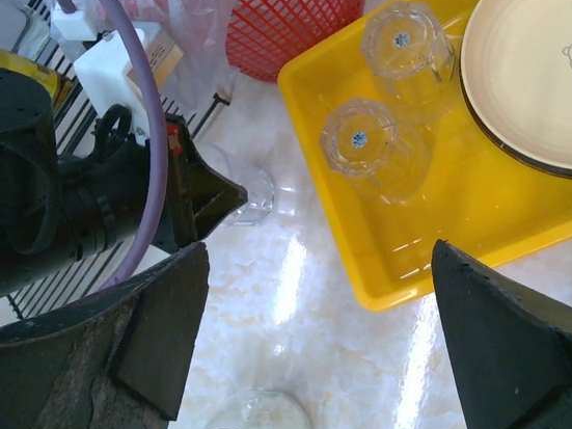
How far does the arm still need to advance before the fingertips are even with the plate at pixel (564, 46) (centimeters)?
Approximately 23.4 cm.
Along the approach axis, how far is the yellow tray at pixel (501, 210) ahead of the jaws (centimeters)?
Approximately 13.8 cm.
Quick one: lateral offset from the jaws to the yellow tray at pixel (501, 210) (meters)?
0.153 m right.
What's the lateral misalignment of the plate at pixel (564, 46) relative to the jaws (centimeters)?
20.0 cm right.
